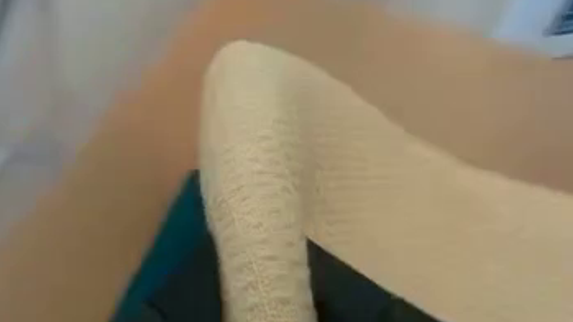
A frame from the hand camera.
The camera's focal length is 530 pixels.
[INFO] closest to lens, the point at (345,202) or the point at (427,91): point at (345,202)
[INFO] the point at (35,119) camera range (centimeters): 21.4
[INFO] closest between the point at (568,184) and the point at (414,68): point at (568,184)
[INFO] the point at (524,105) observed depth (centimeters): 25.2
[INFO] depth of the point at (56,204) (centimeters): 19.1
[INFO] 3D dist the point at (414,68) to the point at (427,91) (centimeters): 1.6
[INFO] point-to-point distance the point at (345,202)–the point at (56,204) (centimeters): 10.9
